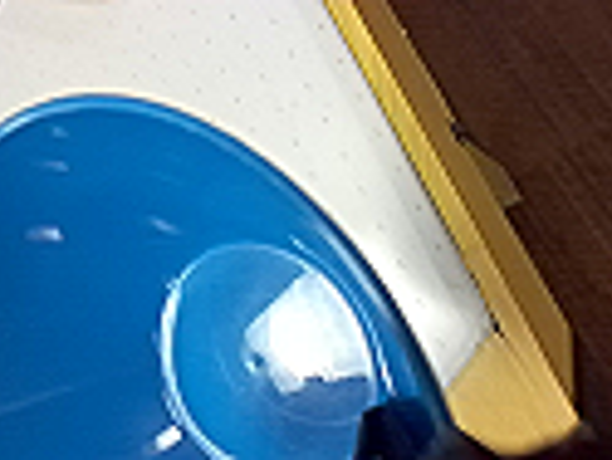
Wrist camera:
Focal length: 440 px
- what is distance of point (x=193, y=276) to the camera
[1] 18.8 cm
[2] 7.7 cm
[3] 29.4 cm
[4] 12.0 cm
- 1
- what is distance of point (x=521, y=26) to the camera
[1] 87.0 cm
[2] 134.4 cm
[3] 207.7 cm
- 1
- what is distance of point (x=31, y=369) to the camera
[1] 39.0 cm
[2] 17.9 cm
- 2
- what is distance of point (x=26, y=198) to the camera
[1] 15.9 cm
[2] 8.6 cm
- 1
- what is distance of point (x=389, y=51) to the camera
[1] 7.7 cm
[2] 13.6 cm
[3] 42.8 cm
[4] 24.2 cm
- 4
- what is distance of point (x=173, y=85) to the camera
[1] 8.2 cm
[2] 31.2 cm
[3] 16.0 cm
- 2
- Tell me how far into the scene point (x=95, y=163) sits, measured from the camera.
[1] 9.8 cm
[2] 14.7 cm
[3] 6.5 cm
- 2
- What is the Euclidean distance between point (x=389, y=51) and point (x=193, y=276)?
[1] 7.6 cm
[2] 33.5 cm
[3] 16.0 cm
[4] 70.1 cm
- 3
